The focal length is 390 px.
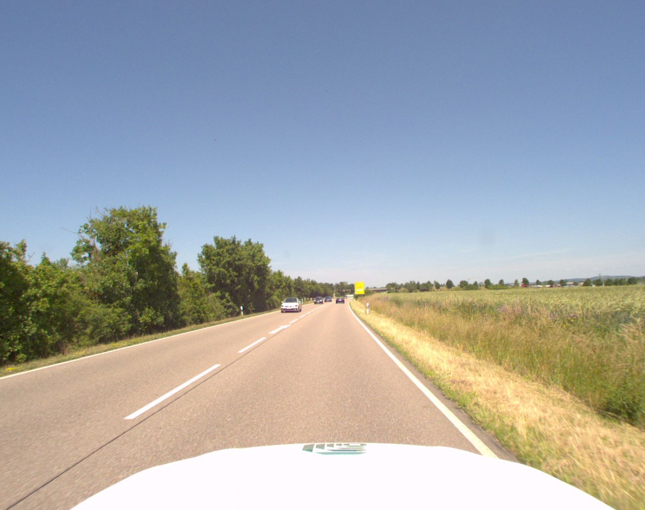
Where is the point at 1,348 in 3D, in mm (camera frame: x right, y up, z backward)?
(-8562, -2485, -10463)

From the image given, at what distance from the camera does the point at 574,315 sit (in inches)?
411

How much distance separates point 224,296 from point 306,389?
27.1m

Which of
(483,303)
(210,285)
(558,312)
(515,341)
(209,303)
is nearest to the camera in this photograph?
(515,341)

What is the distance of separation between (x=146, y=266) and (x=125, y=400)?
13.9 m

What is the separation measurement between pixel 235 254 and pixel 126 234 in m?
16.4

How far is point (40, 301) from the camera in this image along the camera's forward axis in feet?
40.9

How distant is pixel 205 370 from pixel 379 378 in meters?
3.72

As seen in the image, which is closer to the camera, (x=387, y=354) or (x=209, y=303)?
(x=387, y=354)

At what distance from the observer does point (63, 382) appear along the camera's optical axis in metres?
7.21

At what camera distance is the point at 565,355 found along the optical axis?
7027 millimetres

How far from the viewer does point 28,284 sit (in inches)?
466

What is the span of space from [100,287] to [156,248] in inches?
144

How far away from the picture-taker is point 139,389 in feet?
21.4

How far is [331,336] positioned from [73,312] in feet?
30.9

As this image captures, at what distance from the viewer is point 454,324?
14.5 metres

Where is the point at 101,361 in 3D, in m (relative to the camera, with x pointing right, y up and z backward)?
(-5.49, -2.62, -9.69)

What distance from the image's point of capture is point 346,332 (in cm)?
1647

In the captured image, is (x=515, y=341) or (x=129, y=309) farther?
(x=129, y=309)

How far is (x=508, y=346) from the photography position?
8911 mm

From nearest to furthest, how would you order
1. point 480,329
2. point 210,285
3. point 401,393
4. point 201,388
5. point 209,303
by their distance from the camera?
point 401,393 < point 201,388 < point 480,329 < point 209,303 < point 210,285

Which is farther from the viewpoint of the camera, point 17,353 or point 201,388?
point 17,353

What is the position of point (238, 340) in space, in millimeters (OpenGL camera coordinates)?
(-3033, -3043, -14006)
